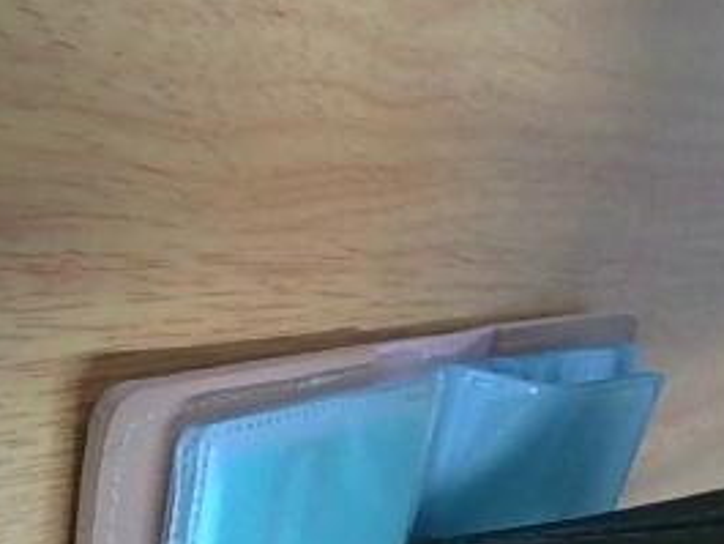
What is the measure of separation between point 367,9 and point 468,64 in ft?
0.10

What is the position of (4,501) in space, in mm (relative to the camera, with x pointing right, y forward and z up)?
(-42, 123, -27)

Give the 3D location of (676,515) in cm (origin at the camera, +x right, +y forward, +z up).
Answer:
(5.7, 19.3, -4.4)

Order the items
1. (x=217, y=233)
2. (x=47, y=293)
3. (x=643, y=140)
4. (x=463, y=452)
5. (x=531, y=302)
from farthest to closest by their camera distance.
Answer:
(x=643, y=140) > (x=531, y=302) > (x=463, y=452) > (x=217, y=233) > (x=47, y=293)

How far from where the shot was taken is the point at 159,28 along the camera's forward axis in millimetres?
129

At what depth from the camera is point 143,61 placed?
12.8 centimetres

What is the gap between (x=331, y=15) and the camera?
15.5cm

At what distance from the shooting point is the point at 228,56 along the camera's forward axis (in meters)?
0.14

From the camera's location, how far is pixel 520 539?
19.0 centimetres

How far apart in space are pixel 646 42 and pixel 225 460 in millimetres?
148

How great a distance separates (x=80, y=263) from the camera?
12.6 centimetres

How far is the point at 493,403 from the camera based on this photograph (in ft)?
0.66

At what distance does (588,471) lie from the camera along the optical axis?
229mm

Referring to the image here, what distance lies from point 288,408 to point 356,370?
0.02m

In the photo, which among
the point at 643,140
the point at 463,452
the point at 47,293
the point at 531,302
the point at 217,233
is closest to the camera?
the point at 47,293

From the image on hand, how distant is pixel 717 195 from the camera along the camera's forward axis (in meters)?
0.30

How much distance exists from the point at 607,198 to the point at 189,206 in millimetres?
130

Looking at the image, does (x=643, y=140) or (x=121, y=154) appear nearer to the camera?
(x=121, y=154)

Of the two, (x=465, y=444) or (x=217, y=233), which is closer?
(x=217, y=233)

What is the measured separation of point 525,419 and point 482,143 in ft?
0.18

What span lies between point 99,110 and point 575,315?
0.14m

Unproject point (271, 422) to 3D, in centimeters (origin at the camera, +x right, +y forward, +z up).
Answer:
(-1.3, 15.0, -2.1)

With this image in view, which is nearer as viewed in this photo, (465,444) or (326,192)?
(326,192)
